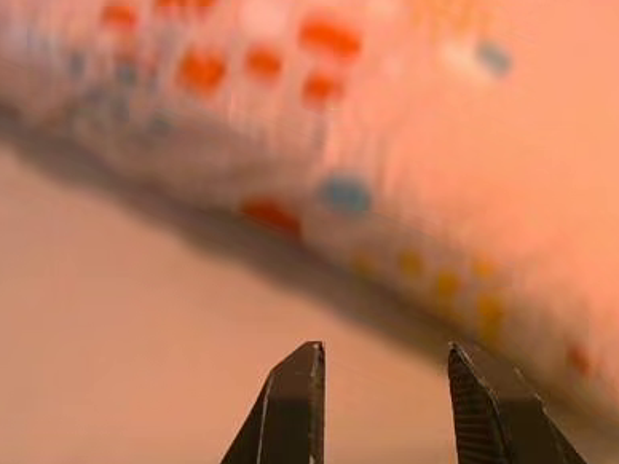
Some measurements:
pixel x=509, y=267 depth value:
33.3cm.
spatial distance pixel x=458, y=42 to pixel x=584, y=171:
10.4cm.
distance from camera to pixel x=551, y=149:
36.2cm.
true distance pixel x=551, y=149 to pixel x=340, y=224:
12.7cm.
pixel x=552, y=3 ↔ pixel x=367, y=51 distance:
13.7cm.
